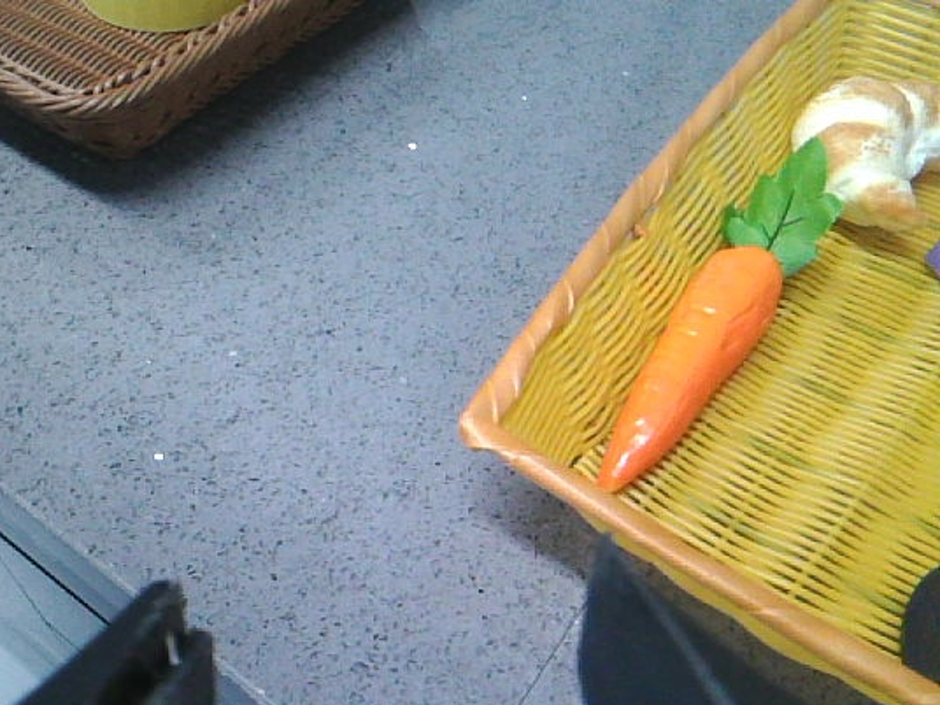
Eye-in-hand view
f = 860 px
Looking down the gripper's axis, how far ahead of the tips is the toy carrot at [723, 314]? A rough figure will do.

roughly 26 cm

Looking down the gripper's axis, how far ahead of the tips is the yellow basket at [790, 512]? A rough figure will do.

roughly 22 cm

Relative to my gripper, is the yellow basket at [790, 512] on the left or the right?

right

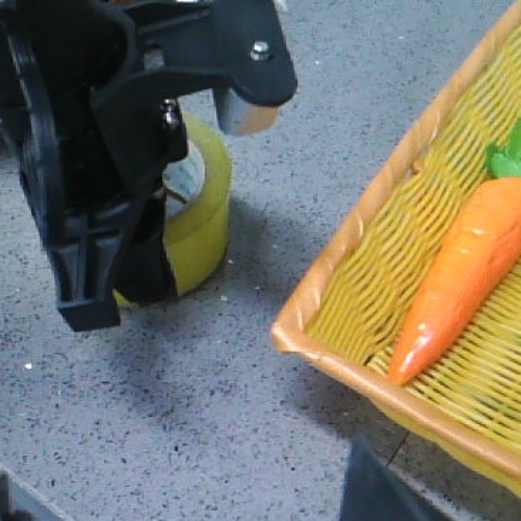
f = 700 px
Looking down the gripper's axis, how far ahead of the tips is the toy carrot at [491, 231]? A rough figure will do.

roughly 26 cm

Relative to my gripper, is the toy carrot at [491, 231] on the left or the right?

right

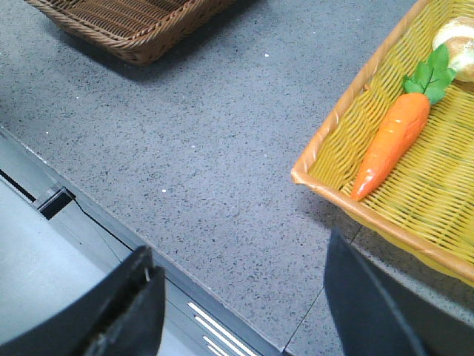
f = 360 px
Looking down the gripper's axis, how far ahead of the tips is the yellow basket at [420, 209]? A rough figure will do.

roughly 21 cm

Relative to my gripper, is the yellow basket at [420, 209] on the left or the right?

right

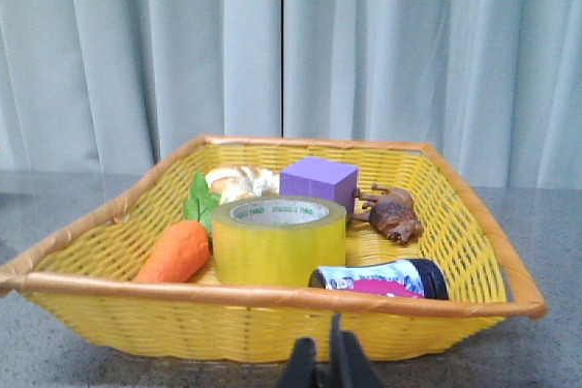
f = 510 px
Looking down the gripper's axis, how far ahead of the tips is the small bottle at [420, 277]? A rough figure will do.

roughly 18 cm

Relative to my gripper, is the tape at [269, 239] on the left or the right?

left

